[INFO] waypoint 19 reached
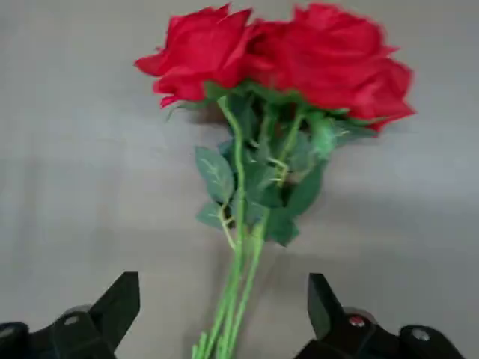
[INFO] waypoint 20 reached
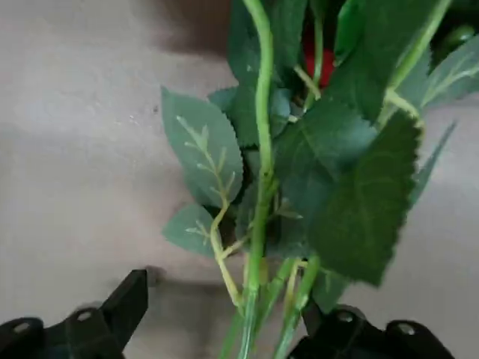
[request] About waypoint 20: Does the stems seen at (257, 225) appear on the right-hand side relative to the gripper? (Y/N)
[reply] Y.
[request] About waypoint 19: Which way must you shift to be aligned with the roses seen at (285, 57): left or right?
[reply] The answer is right.
